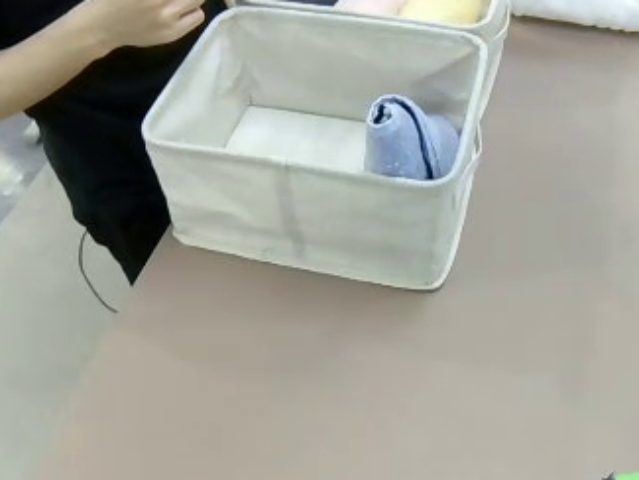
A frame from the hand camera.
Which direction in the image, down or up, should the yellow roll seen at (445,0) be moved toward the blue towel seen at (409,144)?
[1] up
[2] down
[2] down
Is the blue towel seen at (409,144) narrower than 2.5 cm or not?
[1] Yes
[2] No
[2] No
